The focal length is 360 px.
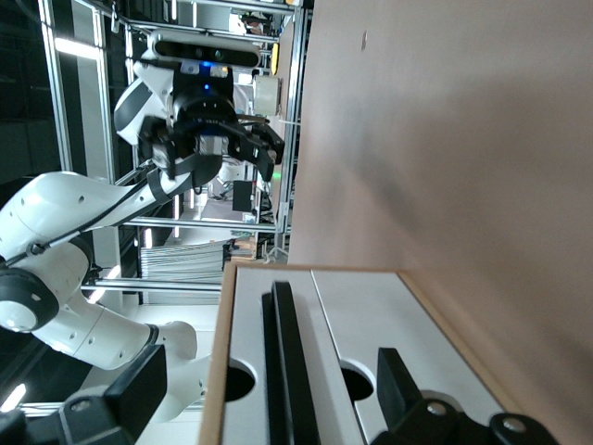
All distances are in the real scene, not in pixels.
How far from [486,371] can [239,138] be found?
1.016ft

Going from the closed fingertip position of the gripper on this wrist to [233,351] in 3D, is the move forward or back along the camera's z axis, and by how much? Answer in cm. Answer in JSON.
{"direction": "forward", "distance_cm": 8.9}

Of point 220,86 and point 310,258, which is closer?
point 220,86

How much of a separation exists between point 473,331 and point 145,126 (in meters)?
0.393

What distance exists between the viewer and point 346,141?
696 millimetres

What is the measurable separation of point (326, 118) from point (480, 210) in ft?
2.171

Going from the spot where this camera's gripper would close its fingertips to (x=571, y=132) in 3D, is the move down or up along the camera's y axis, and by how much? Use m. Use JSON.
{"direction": "up", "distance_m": 0.114}

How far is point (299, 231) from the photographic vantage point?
4.092 feet

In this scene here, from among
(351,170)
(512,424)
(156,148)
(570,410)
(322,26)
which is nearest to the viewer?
(512,424)

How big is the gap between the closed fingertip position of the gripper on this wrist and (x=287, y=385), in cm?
5.7

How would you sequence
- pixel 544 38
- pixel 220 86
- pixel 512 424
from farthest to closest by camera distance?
pixel 220 86 → pixel 544 38 → pixel 512 424

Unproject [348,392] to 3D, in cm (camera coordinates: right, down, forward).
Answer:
(3.3, 11.2, 23.7)

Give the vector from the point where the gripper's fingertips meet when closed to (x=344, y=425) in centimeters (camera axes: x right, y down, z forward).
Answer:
(3.7, 5.7, 4.3)

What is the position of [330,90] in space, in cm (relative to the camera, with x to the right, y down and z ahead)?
(7.6, -32.1, 86.1)

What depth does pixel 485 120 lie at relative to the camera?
0.287m

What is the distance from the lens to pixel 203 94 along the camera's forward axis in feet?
1.189

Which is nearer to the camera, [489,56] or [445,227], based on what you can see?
[489,56]

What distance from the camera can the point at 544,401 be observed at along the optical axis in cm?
21.8

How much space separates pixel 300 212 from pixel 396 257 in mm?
811

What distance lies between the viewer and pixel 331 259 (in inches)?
30.59

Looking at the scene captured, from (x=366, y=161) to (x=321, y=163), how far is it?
0.364 metres

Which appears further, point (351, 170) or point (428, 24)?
point (351, 170)

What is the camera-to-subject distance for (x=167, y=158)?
0.410 meters

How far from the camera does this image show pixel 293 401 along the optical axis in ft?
0.646

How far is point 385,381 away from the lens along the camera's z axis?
0.135 meters

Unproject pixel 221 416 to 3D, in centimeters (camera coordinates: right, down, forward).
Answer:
(-4.4, 10.9, 20.1)

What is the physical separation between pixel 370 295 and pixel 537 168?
180 mm
